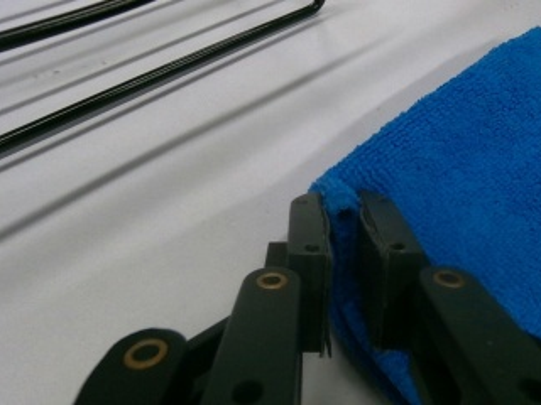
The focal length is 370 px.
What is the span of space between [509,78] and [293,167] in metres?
0.083

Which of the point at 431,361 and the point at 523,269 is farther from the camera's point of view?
the point at 523,269

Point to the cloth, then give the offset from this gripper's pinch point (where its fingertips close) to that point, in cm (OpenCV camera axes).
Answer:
[518, 169], offset (5.8, -1.8, -0.4)

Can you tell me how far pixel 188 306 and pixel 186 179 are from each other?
3.9 centimetres

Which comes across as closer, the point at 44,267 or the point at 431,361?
the point at 431,361

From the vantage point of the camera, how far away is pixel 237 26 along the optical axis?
0.486 ft

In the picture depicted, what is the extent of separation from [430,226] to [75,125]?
0.114 m

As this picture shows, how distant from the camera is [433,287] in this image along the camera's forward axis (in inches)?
2.42

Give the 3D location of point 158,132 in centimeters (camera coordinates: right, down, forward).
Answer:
(-3.7, -2.3, 12.5)

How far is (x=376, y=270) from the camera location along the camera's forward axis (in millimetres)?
75

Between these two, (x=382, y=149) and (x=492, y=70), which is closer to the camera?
(x=382, y=149)

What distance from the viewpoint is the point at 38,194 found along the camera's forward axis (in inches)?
4.44

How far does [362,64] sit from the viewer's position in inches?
5.80

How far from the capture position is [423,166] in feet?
0.332

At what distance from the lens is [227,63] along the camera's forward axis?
0.140m

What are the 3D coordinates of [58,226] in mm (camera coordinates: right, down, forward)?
(-60, 7, 109)

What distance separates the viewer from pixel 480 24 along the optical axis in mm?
167

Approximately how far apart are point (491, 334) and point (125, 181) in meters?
0.104
